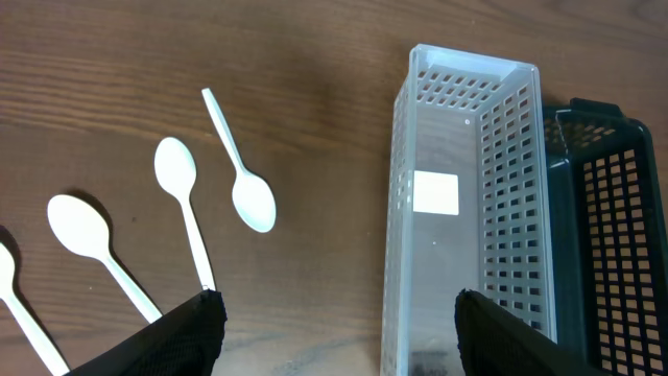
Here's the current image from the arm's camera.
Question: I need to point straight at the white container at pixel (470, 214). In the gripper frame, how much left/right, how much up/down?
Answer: 14.8 cm to the right, then 11.9 cm down

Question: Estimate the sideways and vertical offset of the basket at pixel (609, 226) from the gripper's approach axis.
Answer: 28.6 cm to the right, then 11.8 cm down

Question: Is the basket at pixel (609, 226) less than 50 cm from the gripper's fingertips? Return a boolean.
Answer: True

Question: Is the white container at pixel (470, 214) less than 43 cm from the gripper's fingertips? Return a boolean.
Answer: True

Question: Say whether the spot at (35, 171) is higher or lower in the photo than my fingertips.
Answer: Higher

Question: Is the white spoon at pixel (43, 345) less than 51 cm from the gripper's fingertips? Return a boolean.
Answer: True

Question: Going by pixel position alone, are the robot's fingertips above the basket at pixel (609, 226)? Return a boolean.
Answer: False

